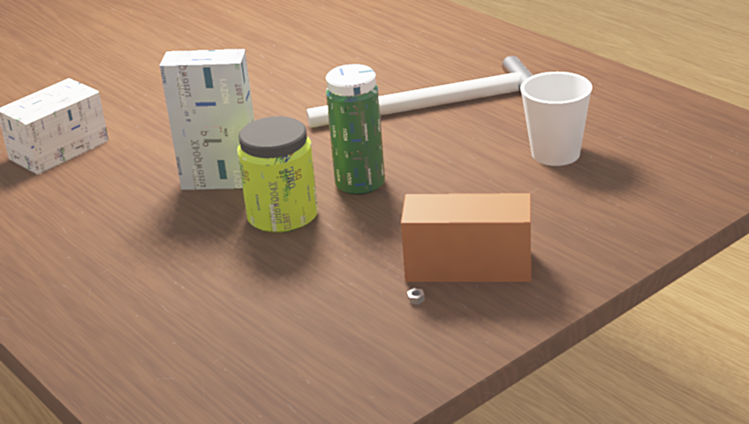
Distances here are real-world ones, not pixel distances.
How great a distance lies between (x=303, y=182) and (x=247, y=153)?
2.83 inches

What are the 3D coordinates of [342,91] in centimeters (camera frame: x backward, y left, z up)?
(-143.5, 3.7, 13.8)

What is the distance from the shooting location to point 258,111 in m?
1.719

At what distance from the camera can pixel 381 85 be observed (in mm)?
1762

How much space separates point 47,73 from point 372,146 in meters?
0.644

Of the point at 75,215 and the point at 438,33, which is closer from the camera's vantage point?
the point at 75,215

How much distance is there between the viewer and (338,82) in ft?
4.714

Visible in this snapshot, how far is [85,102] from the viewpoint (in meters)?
1.626

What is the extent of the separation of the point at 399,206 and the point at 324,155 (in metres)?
0.164

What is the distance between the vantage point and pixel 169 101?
1485 mm

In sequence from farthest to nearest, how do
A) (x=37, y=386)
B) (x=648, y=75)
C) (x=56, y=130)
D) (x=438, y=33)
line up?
(x=438, y=33), (x=648, y=75), (x=56, y=130), (x=37, y=386)

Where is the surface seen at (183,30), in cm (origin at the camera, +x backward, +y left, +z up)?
(-198.1, 30.2, 28.7)

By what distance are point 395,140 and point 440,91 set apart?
0.109 meters

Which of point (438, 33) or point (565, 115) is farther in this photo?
point (438, 33)

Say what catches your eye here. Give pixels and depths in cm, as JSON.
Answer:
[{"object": "nut", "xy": [416, 296], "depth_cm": 130.8}, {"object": "box", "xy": [207, 115], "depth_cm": 149.1}]

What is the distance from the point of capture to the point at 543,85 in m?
1.550

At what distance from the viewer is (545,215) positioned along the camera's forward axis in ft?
4.728

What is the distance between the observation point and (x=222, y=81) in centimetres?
146.6
